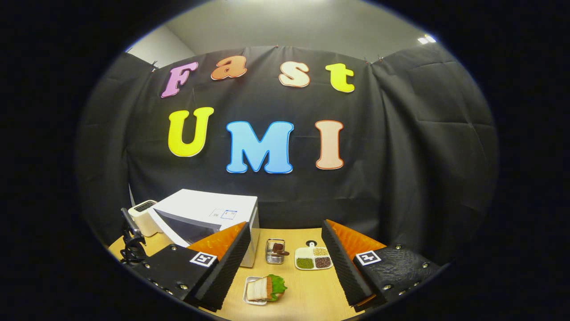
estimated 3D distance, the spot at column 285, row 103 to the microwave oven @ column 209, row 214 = 679 millimetres
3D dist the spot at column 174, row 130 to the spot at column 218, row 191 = 479 millimetres
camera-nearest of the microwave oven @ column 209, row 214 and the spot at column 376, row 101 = the microwave oven @ column 209, row 214
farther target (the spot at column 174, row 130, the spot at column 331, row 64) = the spot at column 331, row 64
